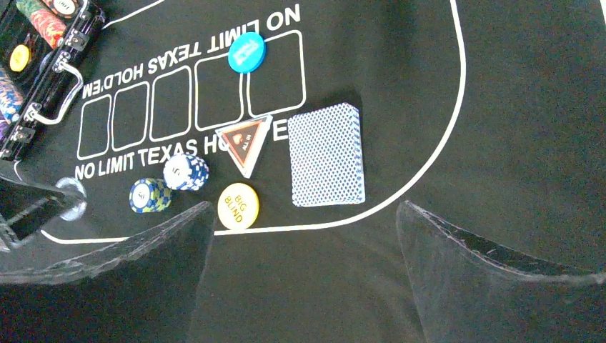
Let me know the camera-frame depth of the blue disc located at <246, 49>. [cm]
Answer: 36.0 centimetres
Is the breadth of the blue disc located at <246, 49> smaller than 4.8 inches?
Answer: Yes
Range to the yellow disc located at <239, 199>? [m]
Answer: 0.331 metres
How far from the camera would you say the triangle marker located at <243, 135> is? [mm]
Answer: 338 millimetres
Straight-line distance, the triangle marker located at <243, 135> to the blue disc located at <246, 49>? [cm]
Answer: 10.6 centimetres
